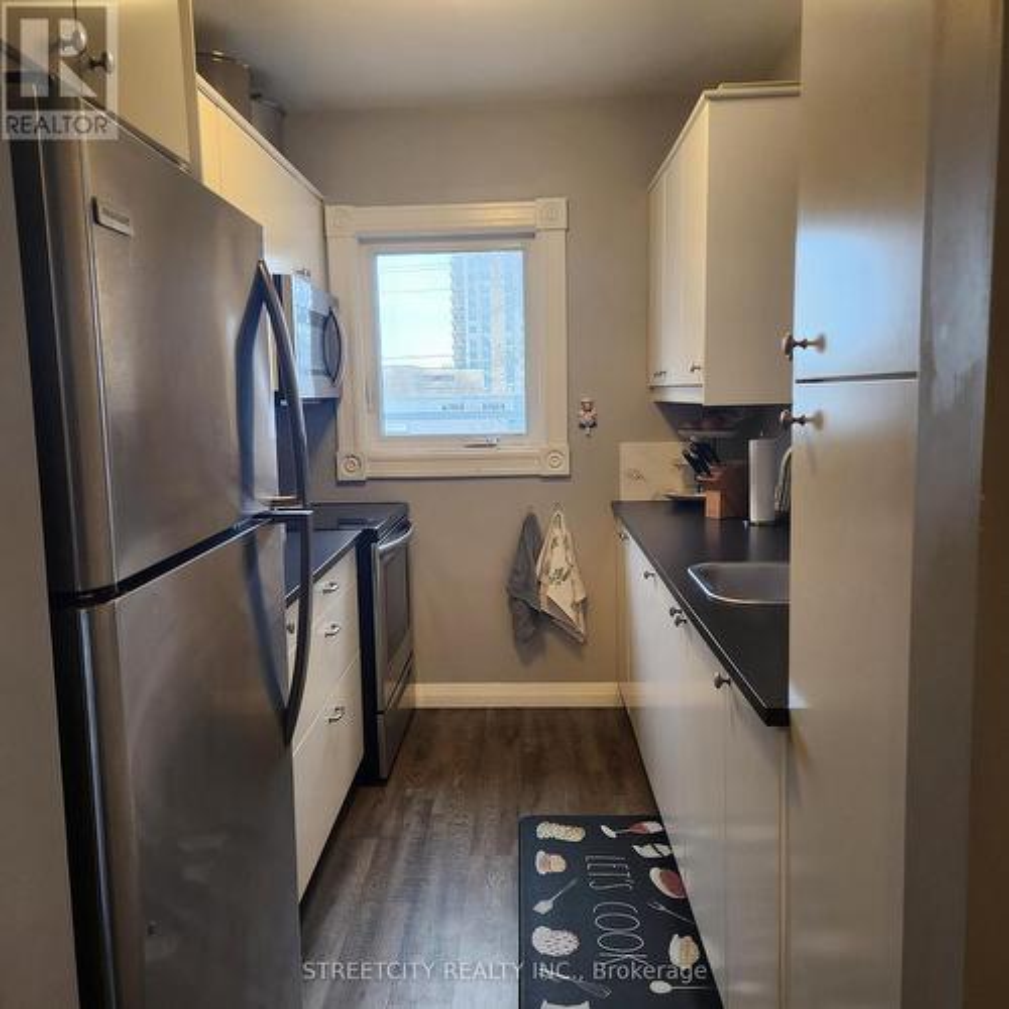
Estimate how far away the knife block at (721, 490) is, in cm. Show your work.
Endpoints: (725, 462), (725, 520)
Physical size ≈ 21.4 cm
Size in the image = 520 - 462 = 58 px
Focal length ≈ 830 px
Distance from the camera = focal length × physical size / size in the image = 830 × 21.4 / 58 = 306.2 cm
